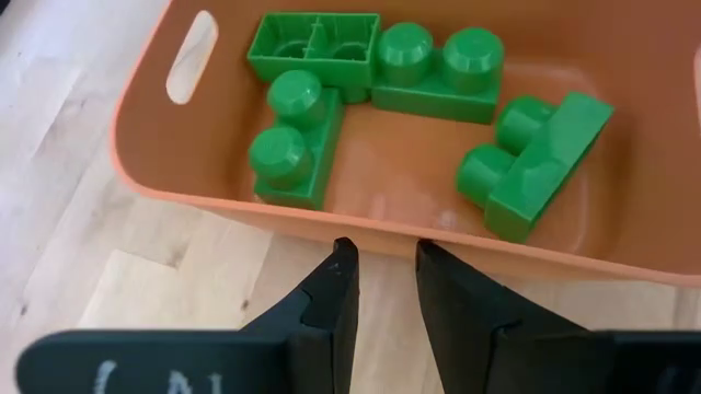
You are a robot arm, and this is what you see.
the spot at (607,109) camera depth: 0.146 metres
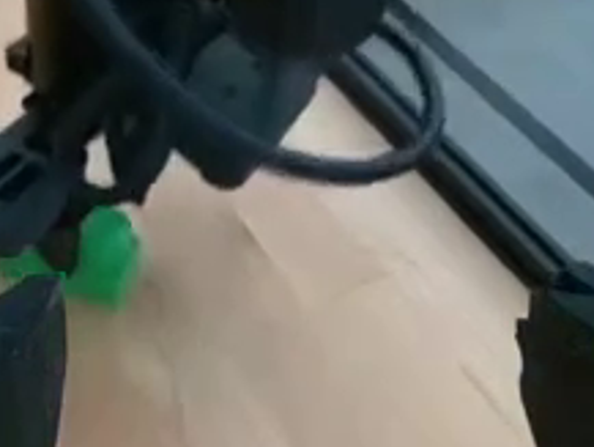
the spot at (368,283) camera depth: 0.444 metres
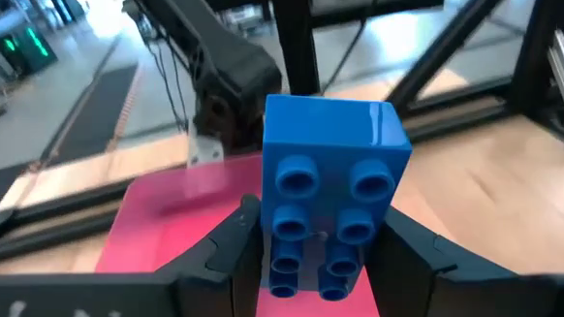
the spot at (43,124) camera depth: 2.588 metres
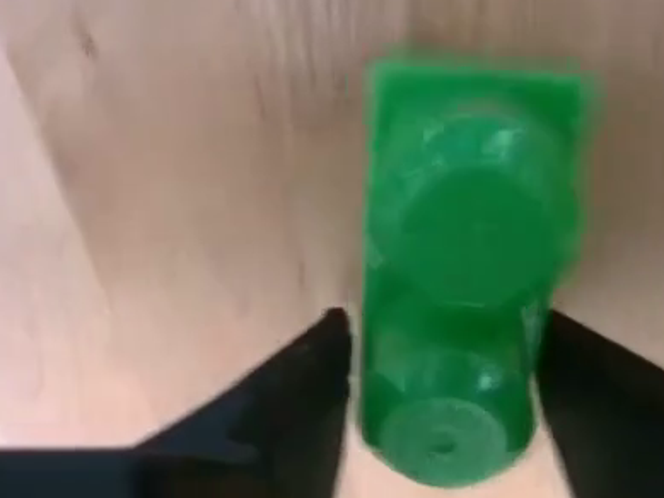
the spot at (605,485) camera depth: 0.075 metres
